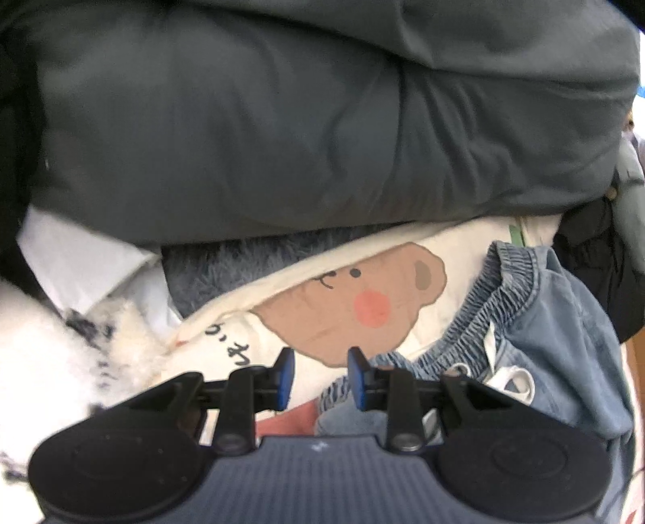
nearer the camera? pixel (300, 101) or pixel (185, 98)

pixel (185, 98)

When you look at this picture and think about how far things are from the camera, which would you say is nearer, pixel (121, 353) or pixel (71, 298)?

pixel (71, 298)

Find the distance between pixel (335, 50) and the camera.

approx. 16.5 centimetres

